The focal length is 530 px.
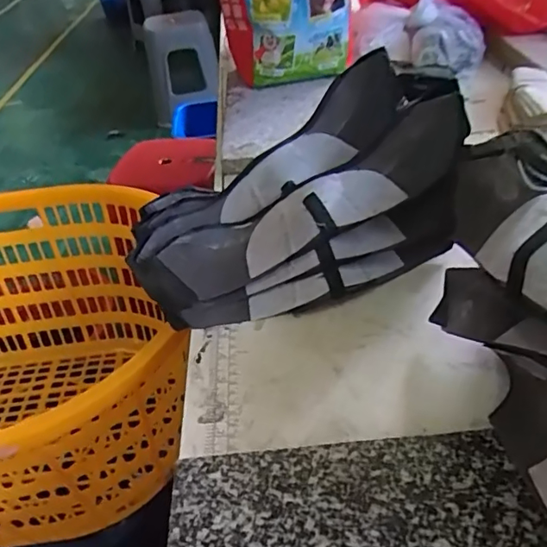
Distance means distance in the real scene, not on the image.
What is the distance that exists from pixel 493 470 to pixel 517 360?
2.86 inches

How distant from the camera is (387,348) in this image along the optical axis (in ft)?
1.47

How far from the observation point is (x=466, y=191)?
1.320 ft

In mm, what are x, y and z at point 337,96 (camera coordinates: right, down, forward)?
(61, -168, 505)

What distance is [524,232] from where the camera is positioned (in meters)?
0.30

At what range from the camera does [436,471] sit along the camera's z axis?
1.114 feet

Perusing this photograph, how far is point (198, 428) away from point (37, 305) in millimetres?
626

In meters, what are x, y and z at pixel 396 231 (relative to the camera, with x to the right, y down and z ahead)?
(0.114, -0.039, 0.491)

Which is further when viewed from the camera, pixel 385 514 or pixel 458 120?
pixel 458 120

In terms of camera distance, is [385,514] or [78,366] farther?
[78,366]

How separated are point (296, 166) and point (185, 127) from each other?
141.6 centimetres

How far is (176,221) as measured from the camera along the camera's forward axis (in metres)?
0.53

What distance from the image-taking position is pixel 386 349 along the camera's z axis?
0.45m

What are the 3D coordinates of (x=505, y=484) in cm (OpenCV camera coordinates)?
(14.3, 13.0, 32.9)

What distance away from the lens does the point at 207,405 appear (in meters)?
0.42

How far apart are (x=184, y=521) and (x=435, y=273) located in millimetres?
313

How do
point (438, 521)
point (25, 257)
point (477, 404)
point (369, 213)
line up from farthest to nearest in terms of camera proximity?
point (25, 257) → point (369, 213) → point (477, 404) → point (438, 521)

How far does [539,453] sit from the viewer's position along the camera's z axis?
321 mm

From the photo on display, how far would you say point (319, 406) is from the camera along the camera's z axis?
412 millimetres

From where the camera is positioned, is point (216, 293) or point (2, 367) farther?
point (2, 367)

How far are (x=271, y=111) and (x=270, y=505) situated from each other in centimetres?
71.6

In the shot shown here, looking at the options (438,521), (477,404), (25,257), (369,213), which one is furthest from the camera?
(25,257)

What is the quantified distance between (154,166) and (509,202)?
133.9 cm
